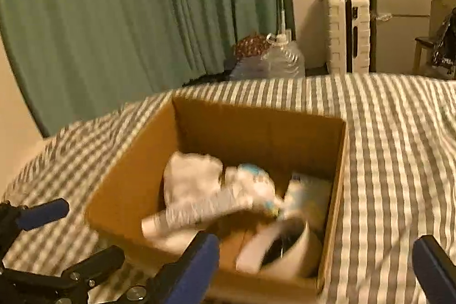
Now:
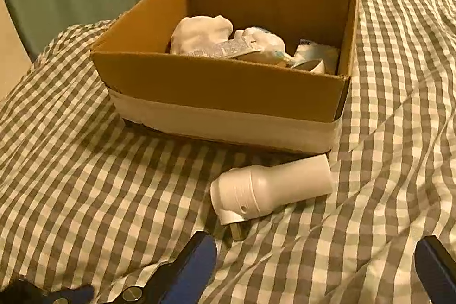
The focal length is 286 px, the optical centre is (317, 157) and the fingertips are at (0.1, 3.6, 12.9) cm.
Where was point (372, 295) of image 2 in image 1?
out of view
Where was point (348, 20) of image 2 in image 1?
[338, 160]
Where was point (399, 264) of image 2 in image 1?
out of view
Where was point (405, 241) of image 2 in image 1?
out of view
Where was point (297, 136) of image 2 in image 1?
out of view
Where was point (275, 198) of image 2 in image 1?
out of view
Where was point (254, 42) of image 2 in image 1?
[242, 194]
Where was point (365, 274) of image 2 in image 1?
out of view
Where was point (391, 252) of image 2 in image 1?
out of view
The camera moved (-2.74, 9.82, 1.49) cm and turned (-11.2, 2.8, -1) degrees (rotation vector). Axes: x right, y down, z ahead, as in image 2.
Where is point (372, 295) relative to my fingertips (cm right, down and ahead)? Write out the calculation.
Match in image 1: out of view, so can't triangulate
Depth by eye ~ 13.3 cm
Right of the camera ~ 2.8 cm
Down from the camera ~ 7.1 cm
Offset = (right, down, depth) - fingertips = (2.8, 7.1, 13.3) - (0.1, 3.6, 12.9) = (2.7, 3.5, 0.4) cm
Between the fingers? no
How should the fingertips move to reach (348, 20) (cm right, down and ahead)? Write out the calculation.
Match in image 1: (338, 160)
Lens distortion: too large to triangulate
Depth by eye ~ 27.0 cm
Right of the camera ~ 3.2 cm
Down from the camera ~ -14.2 cm
Offset = (right, down, depth) - fingertips = (3.2, -14.2, 27.0) - (0.1, 3.6, 12.9) = (3.1, -17.8, 14.1) cm
Between the fingers? no
